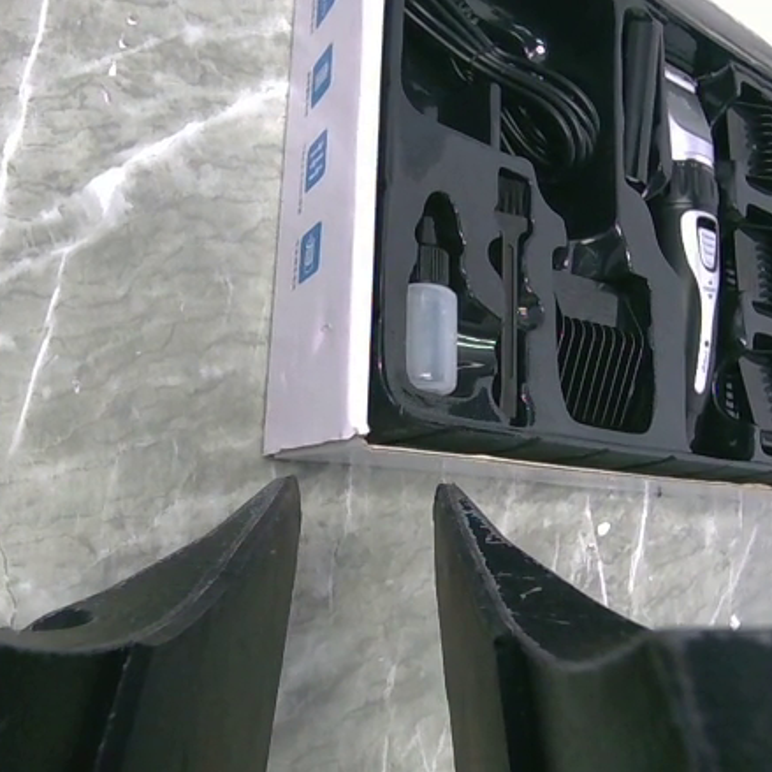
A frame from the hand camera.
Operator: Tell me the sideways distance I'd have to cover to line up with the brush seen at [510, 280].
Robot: 42 mm to the right
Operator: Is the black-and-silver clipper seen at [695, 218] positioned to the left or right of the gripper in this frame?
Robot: Right
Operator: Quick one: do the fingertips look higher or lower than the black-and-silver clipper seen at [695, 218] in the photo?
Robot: Lower
